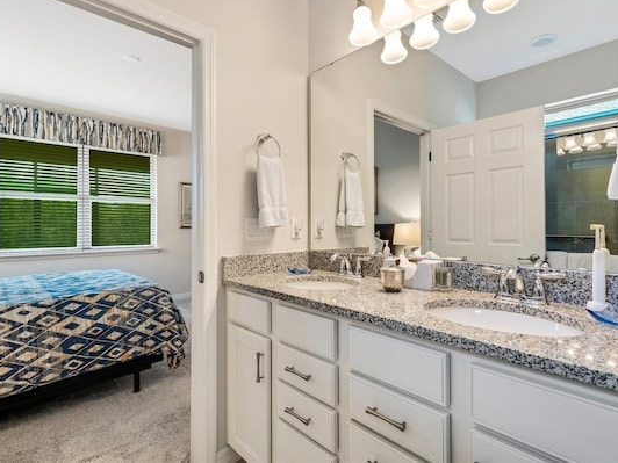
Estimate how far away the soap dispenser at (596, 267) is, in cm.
103.1
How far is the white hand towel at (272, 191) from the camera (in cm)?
177.8
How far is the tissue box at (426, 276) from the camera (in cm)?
141.7
